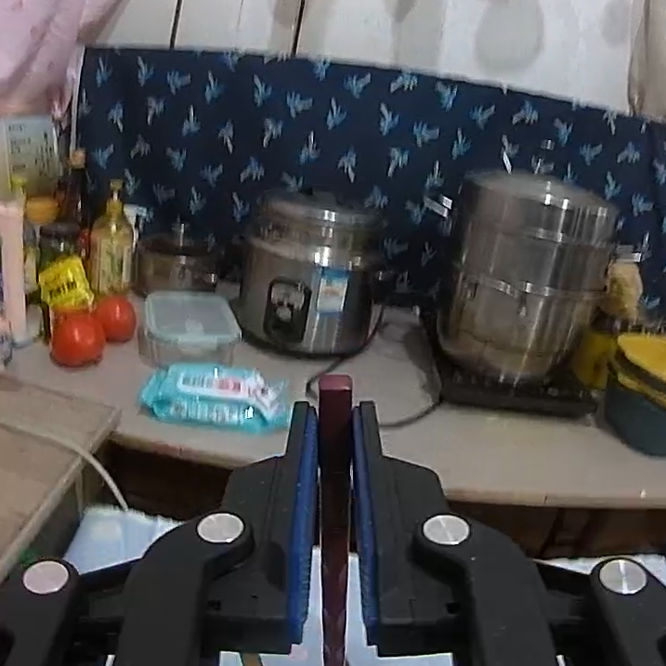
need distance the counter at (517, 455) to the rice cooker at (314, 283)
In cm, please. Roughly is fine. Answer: 42 centimetres
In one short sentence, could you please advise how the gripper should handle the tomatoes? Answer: Grip them gently around the sides so they don't get squashed.
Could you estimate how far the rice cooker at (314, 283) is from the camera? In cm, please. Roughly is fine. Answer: 93 centimetres
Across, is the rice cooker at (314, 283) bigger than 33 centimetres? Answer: no
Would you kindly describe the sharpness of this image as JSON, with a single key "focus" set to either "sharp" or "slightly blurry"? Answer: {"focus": "slightly blurry"}
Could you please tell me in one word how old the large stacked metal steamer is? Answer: Unknown
